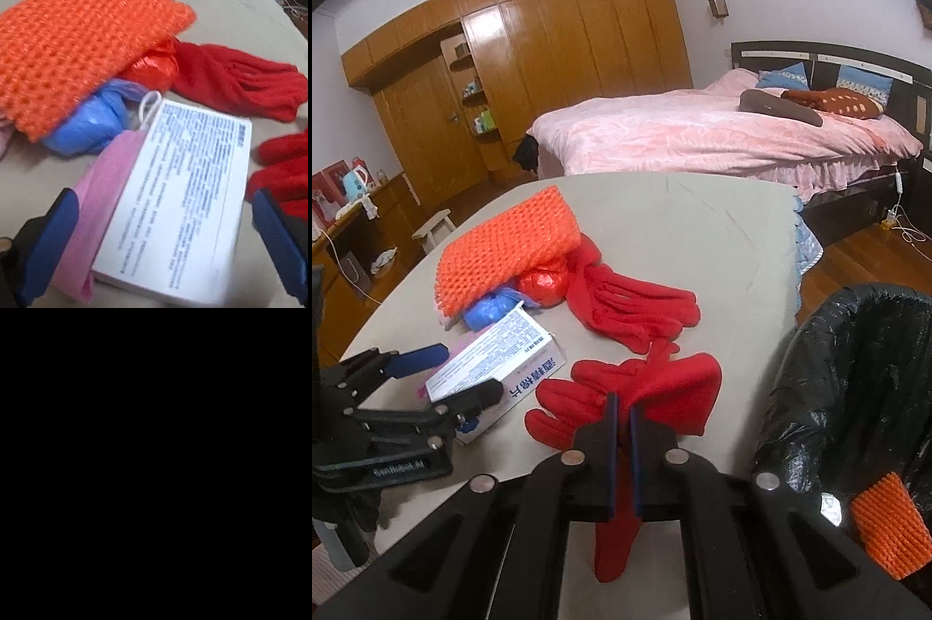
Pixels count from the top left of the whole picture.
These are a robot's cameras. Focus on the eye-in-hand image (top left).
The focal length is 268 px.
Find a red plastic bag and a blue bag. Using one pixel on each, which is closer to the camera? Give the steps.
Red plastic bag: at (152, 65), depth ≈ 17.3 cm
Blue bag: at (87, 122), depth ≈ 14.5 cm
Compare the depths: 14.5 < 17.3
Answer: blue bag
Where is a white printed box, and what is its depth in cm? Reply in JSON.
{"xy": [178, 200], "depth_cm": 11.4}
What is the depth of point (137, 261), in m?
0.095
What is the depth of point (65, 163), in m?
0.158
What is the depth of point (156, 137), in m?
0.136
